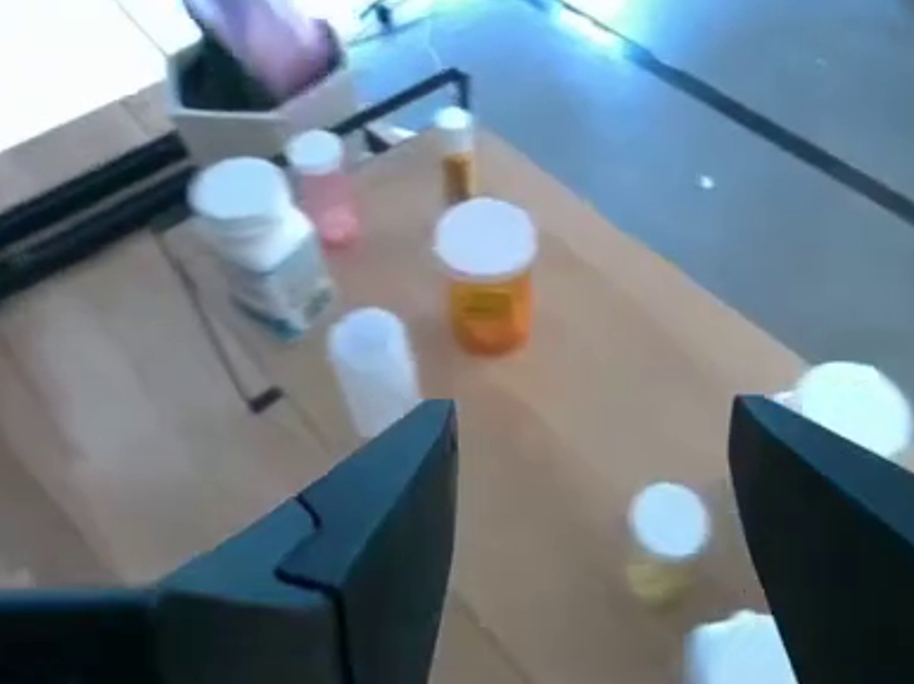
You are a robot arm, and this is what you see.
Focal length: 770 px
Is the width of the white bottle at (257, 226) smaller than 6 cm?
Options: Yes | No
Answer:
Yes
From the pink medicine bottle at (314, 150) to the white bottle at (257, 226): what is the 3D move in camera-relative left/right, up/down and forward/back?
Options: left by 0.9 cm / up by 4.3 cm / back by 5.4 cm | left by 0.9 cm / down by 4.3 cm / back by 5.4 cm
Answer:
left by 0.9 cm / down by 4.3 cm / back by 5.4 cm
